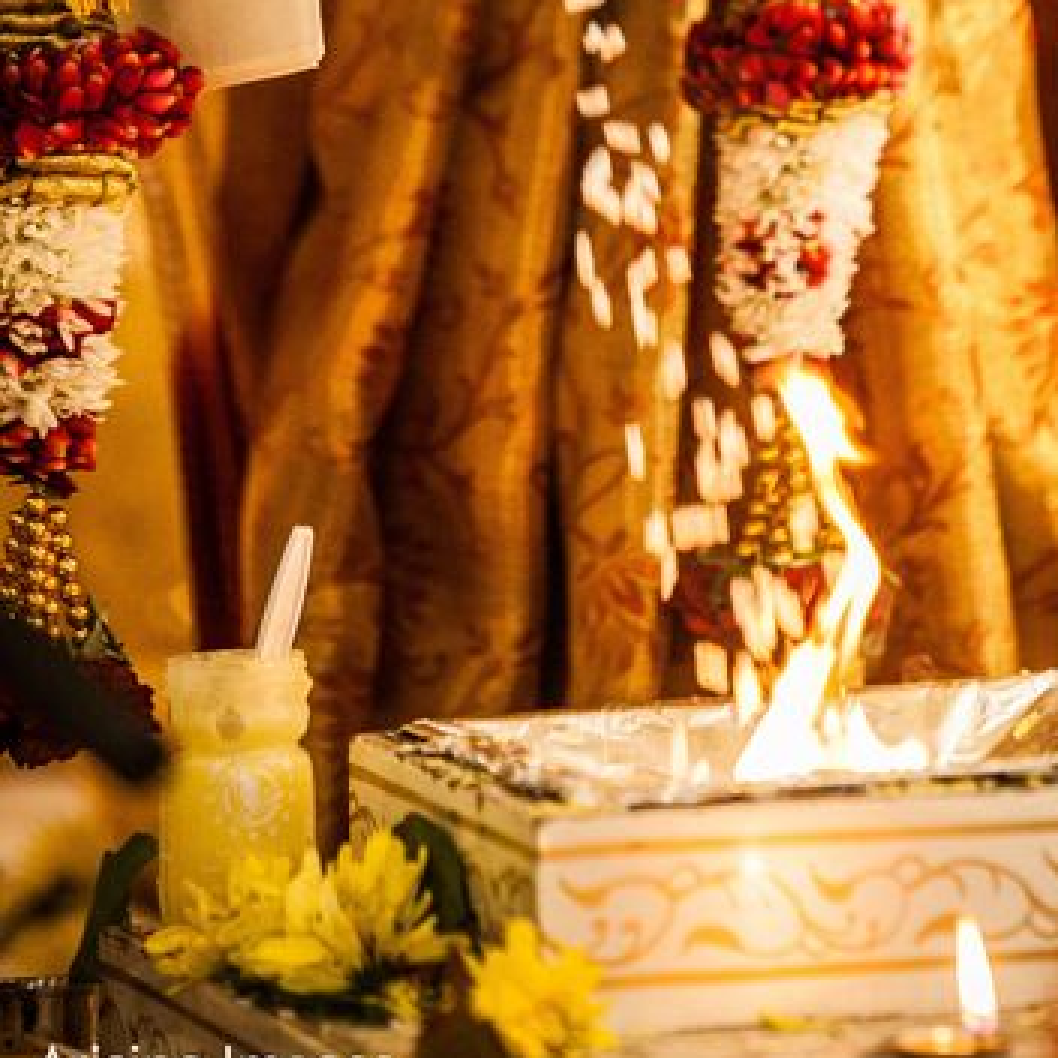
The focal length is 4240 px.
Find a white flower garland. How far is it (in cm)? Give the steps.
Position in the image: (791, 223)
Edges: (770, 356), (816, 121)
Span in pixels = √((816 − 770)² + (356 − 121)²) = 239 px
Real span ≈ 10.7 cm
Depth = focal length × real span ÷ span in pixels = 4240 × 10.7 ÷ 239 = 189.8 cm
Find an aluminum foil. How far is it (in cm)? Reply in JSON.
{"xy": [900, 713], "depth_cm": 149.7}
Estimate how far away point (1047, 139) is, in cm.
227.7
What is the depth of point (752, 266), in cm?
189.6
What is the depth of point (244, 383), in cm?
213.6
